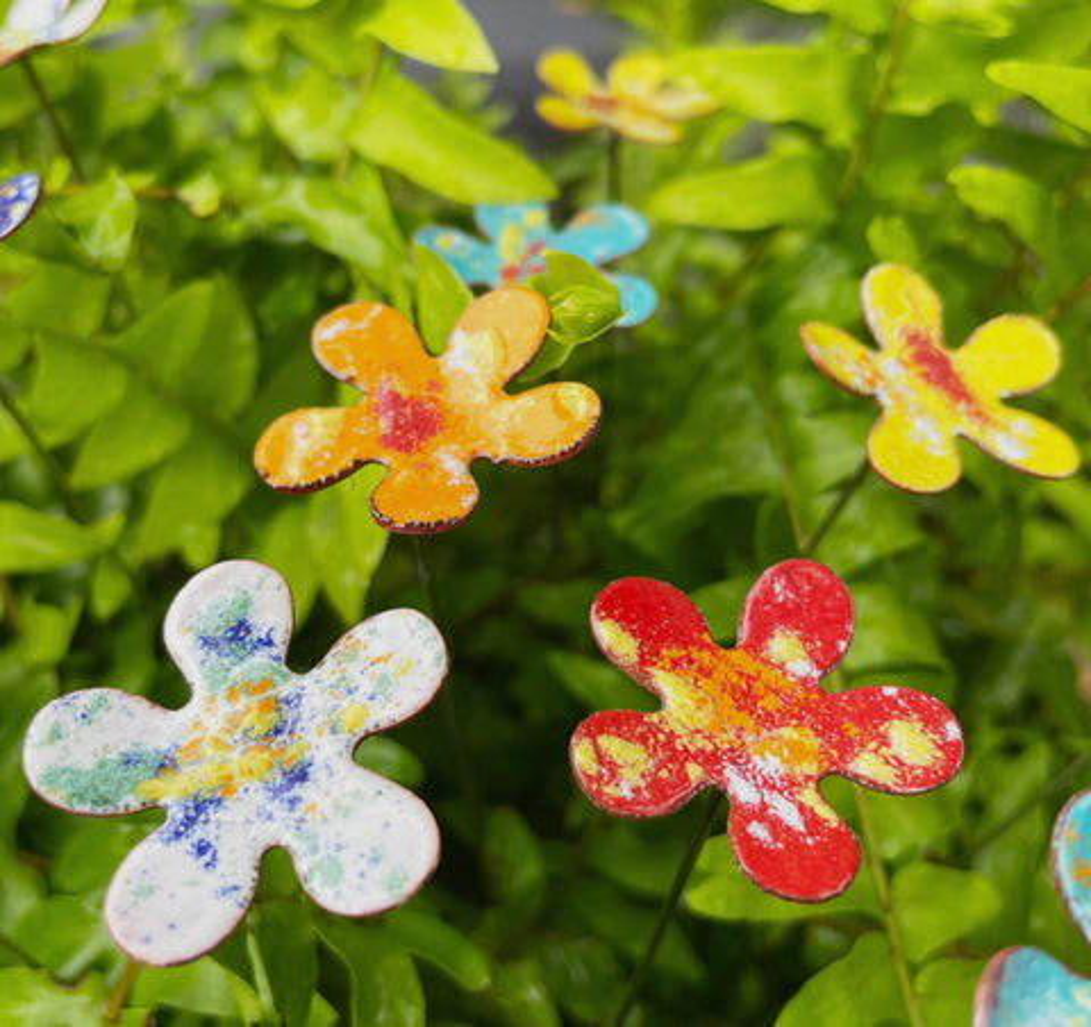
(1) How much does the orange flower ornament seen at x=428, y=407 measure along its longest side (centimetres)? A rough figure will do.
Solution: 6 cm.
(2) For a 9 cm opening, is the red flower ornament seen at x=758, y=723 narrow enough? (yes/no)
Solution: Yes.
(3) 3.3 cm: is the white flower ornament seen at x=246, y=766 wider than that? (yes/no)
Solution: Yes.
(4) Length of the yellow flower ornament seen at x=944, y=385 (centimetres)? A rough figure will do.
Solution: 5 cm.
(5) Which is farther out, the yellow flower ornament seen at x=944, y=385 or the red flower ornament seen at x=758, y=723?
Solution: The yellow flower ornament.
